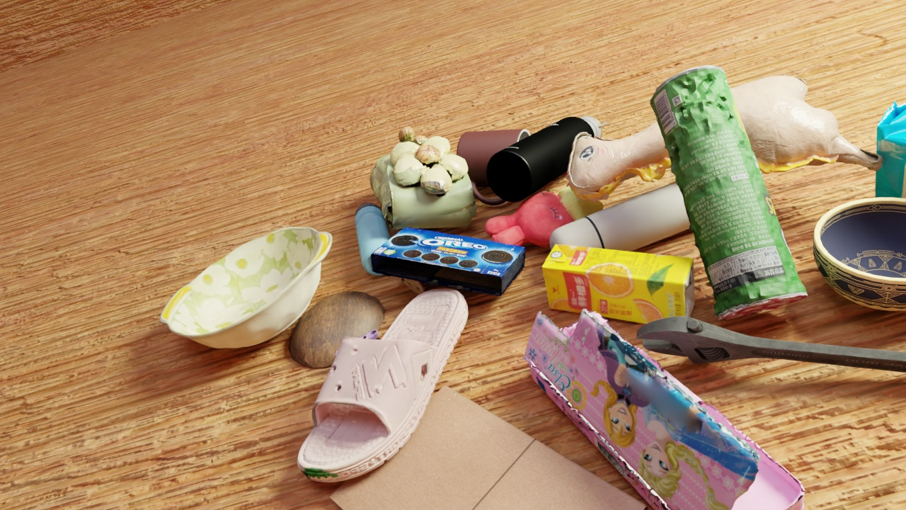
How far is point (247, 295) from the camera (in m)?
0.710
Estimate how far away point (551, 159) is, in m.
0.782
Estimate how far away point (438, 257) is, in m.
0.693
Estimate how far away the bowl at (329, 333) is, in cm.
70.9
